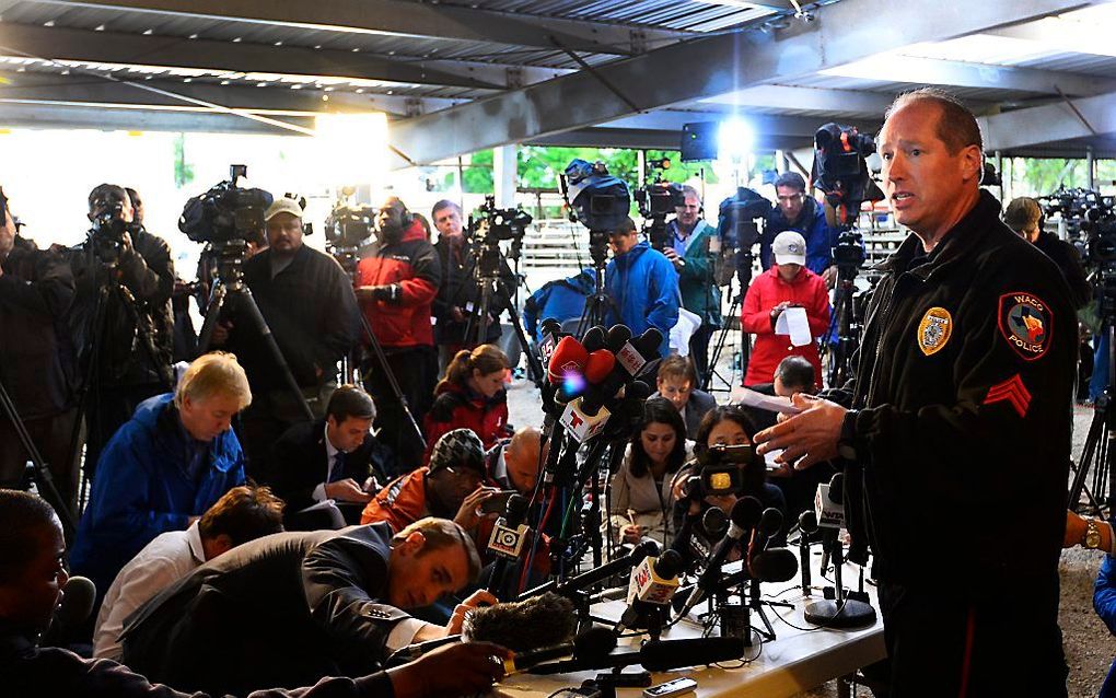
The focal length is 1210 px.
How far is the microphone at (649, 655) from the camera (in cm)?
218.9
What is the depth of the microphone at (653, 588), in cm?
236.3
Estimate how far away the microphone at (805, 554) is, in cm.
292.0
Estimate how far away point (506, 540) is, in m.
2.490
